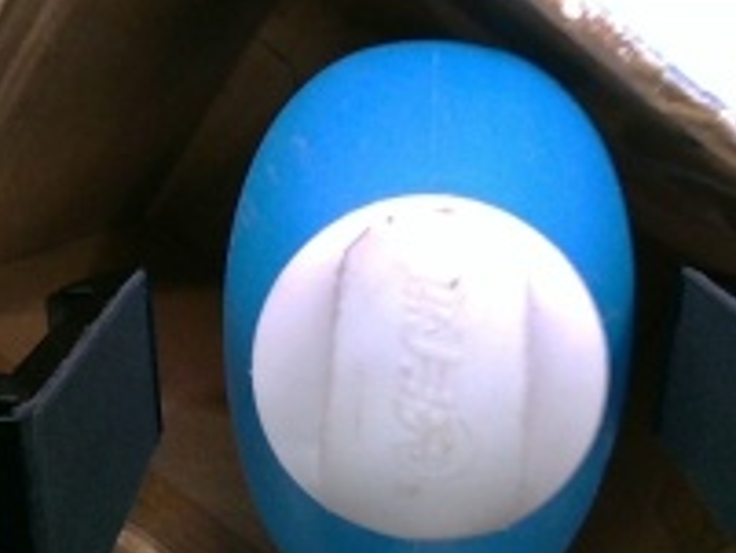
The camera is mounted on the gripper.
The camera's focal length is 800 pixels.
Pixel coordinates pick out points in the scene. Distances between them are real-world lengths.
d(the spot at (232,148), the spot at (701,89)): 7.4 inches
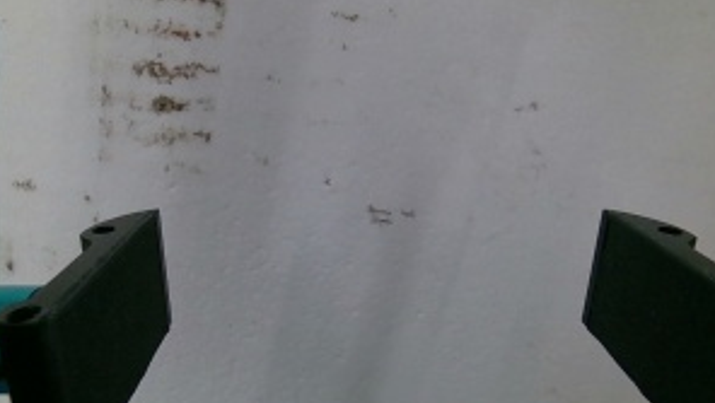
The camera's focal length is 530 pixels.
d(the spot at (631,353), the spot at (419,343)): 4.0 inches
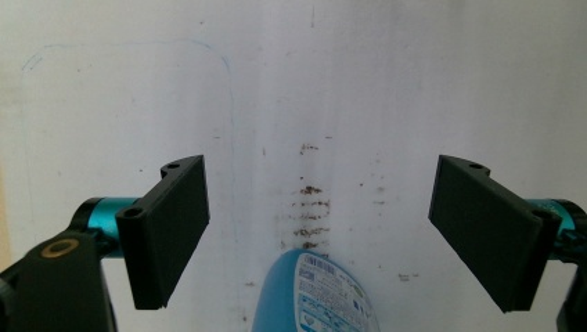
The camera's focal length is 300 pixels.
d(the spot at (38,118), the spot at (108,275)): 5.7 inches
